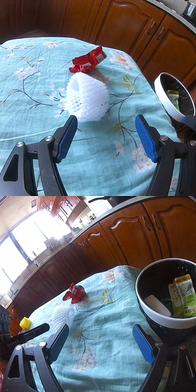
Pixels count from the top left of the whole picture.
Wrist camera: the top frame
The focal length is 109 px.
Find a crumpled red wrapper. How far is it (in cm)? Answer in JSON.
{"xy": [87, 61], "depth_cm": 21.9}
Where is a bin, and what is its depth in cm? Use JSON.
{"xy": [168, 100], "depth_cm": 27.3}
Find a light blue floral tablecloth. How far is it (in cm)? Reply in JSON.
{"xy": [17, 82], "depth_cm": 17.5}
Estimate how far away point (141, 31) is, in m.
0.65
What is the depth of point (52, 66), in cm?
24.0
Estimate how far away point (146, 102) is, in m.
0.27
